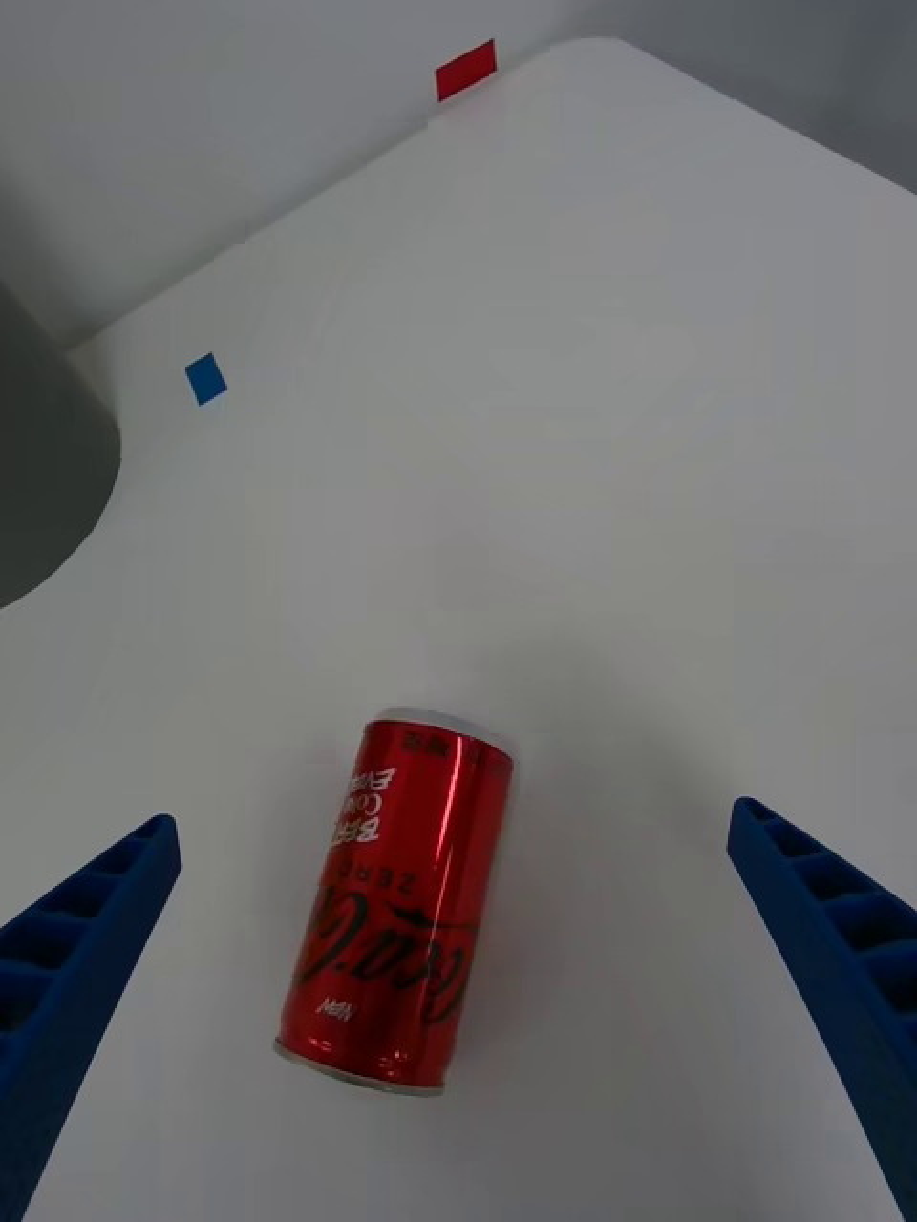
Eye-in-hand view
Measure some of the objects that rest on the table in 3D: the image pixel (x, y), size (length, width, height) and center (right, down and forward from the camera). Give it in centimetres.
- red soda can: [381, 976]; [11.7, 4.9, 5.1]; [-1.3, 8.3, 24.1] cm

